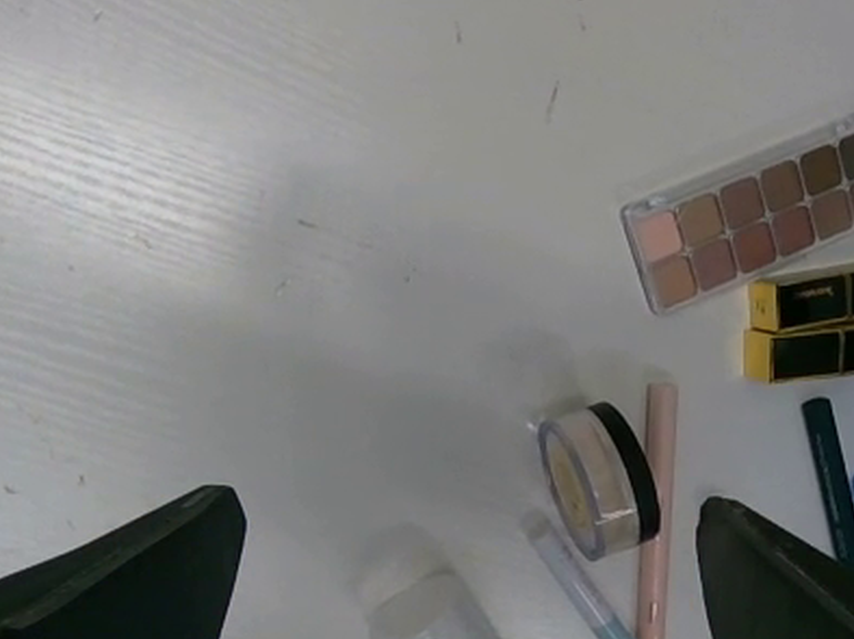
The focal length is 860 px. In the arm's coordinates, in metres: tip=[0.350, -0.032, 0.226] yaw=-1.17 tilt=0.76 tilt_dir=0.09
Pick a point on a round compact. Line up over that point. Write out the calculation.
Round compact: at (597, 479)
Spot straight below the gripper: (343, 370)
Offset right in the image ≈ 0.091 m
Offset up in the image ≈ -0.039 m
Image right, in the arm's axes = (cos(yaw), sin(yaw)) = (cos(-1.17), sin(-1.17)) = (0.390, -0.921)
Image up, in the arm's axes = (-sin(yaw), cos(yaw)) = (0.921, 0.390)
Move = offset right × image right + offset up × image up = 0.091 × (0.390, -0.921) + (-0.039) × (0.921, 0.390) = (0.000, -0.099) m
New position = tip + move = (0.350, -0.032) + (0.000, -0.099) = (0.350, -0.131) m
Distance to move = √(0.000² + (-0.099)²) = 0.099 m
Already lined up (within 0.02 m)? 0.099 ≥ 0.02, so no
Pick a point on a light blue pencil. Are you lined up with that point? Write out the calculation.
Light blue pencil: at (605, 622)
Spot straight below the gripper: (343, 370)
Offset right in the image ≈ 0.119 m
Offset up in the image ≈ -0.121 m
Image right, in the arm's axes = (cos(yaw), sin(yaw)) = (cos(-1.17), sin(-1.17)) = (0.390, -0.921)
Image up, in the arm's axes = (-sin(yaw), cos(yaw)) = (0.921, 0.390)
Move = offset right × image right + offset up × image up = 0.119 × (0.390, -0.921) + (-0.121) × (0.921, 0.390) = (-0.065, -0.157) m
New position = tip + move = (0.350, -0.032) + (-0.065, -0.157) = (0.285, -0.189) m
Distance to move = √((-0.065)² + (-0.157)²) = 0.170 m
Lined up (within 0.02 m)? 0.170 ≥ 0.02, so no
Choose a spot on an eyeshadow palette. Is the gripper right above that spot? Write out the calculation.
Eyeshadow palette: at (759, 211)
Spot straight below the gripper: (343, 370)
Offset right in the image ≈ 0.183 m
Offset up in the image ≈ 0.069 m
Image right, in the arm's axes = (cos(yaw), sin(yaw)) = (cos(-1.17), sin(-1.17)) = (0.390, -0.921)
Image up, in the arm's axes = (-sin(yaw), cos(yaw)) = (0.921, 0.390)
Move = offset right × image right + offset up × image up = 0.183 × (0.390, -0.921) + 0.069 × (0.921, 0.390) = (0.135, -0.142) m
New position = tip + move = (0.350, -0.032) + (0.135, -0.142) = (0.485, -0.174) m
Distance to move = √(0.135² + (-0.142)²) = 0.196 m
Lined up (within 0.02 m)? 0.196 ≥ 0.02, so no
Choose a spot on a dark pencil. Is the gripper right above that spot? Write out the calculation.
Dark pencil: at (829, 479)
Spot straight below the gripper: (343, 370)
Offset right in the image ≈ 0.232 m
Offset up in the image ≈ -0.058 m
Image right, in the arm's axes = (cos(yaw), sin(yaw)) = (cos(-1.17), sin(-1.17)) = (0.390, -0.921)
Image up, in the arm's axes = (-sin(yaw), cos(yaw)) = (0.921, 0.390)
Move = offset right × image right + offset up × image up = 0.232 × (0.390, -0.921) + (-0.058) × (0.921, 0.390) = (0.037, -0.236) m
New position = tip + move = (0.350, -0.032) + (0.037, -0.236) = (0.387, -0.268) m
Distance to move = √(0.037² + (-0.236)²) = 0.239 m
Lined up (within 0.02 m)? 0.239 ≥ 0.02, so no
